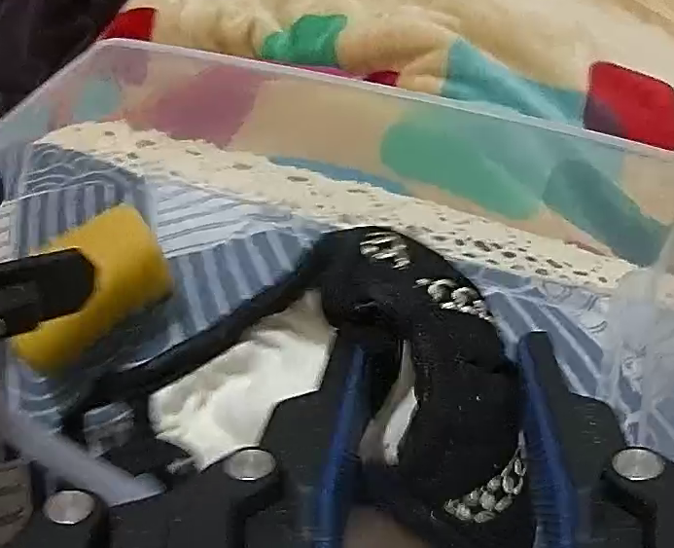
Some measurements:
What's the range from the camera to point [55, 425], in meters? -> 0.203 meters
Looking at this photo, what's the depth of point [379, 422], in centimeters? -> 11.4 centimeters
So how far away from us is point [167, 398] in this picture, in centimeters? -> 18.0 centimeters
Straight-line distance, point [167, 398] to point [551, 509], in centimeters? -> 13.1 centimeters
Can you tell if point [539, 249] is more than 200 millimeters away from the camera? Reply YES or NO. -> YES
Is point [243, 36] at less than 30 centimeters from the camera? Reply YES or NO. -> NO
